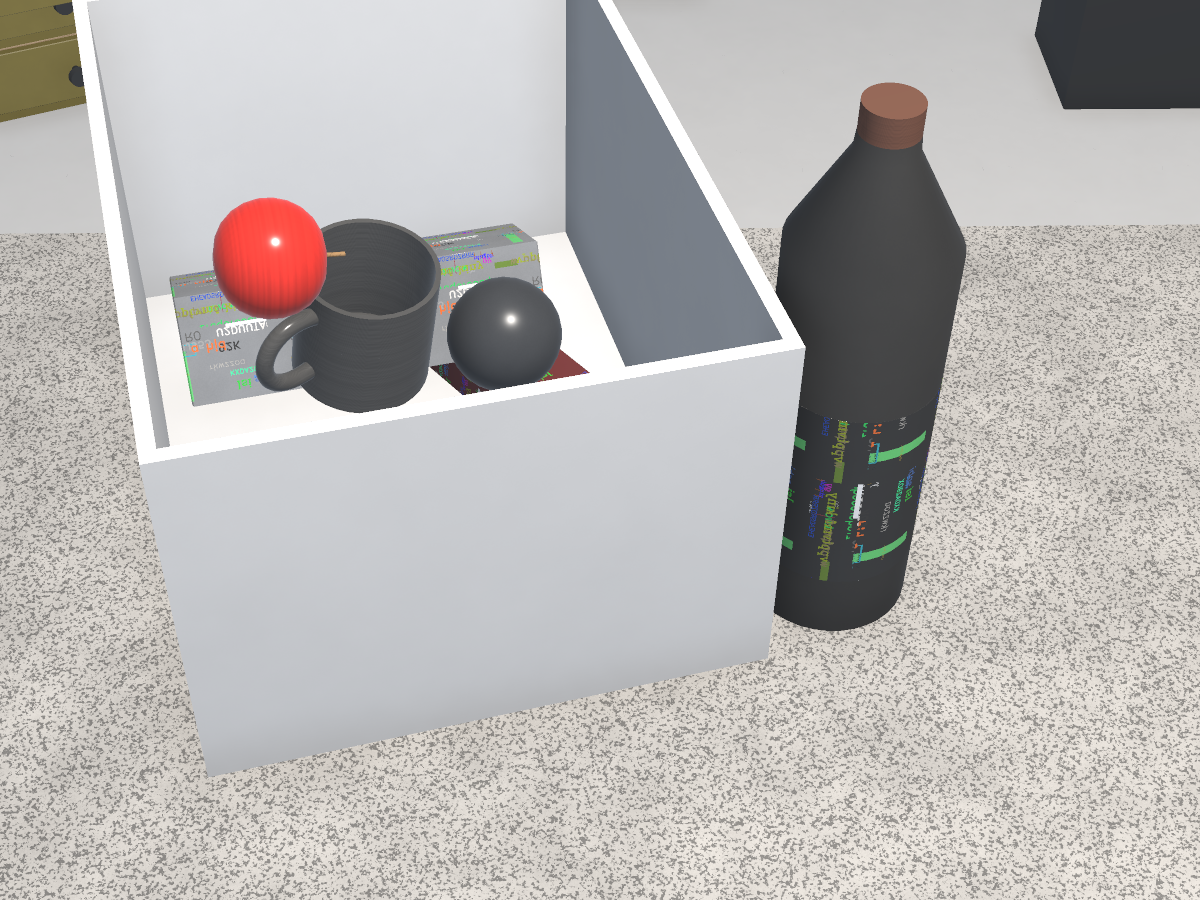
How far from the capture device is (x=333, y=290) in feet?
3.468

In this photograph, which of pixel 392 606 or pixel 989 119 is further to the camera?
pixel 989 119

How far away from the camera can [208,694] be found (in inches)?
34.75

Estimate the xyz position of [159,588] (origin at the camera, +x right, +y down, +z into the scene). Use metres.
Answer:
(-0.245, 0.077, 1.018)

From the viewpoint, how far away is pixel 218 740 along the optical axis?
90.8cm

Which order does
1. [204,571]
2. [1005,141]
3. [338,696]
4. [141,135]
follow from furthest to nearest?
1. [1005,141]
2. [141,135]
3. [338,696]
4. [204,571]

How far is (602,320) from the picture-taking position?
3.894 feet

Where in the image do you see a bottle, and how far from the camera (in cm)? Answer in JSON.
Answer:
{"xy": [865, 363], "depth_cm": 86.8}

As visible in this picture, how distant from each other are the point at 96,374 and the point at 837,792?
0.537 meters

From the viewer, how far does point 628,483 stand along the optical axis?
864mm

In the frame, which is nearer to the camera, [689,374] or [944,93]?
[689,374]

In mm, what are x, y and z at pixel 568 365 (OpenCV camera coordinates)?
(-19, -51, 1094)

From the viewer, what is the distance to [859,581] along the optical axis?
38.42 inches

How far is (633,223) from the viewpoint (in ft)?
3.507

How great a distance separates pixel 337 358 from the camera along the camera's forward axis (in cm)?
100.2

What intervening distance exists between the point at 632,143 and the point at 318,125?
8.79 inches

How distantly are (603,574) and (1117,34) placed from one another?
1825mm

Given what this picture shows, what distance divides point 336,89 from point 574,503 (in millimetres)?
395
